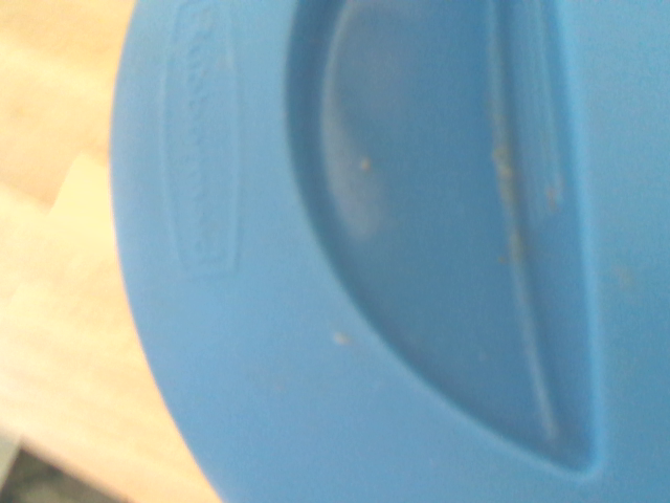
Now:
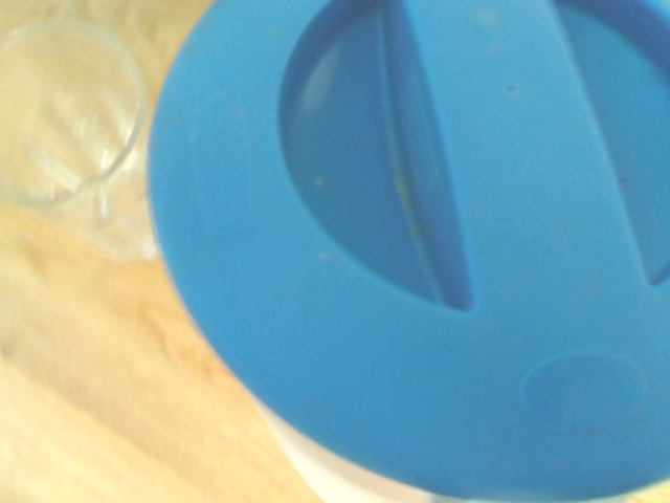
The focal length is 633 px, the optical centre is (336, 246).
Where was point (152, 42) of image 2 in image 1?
out of view
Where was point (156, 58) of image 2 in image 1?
out of view
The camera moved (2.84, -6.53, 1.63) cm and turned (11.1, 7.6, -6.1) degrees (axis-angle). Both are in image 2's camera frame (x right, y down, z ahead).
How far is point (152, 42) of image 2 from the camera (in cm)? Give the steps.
Same point in image 1: out of view, so can't triangulate
Depth by eye ~ 45.6 cm
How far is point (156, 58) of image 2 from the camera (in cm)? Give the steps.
Same point in image 1: out of view, so can't triangulate
Depth by eye ~ 45.3 cm
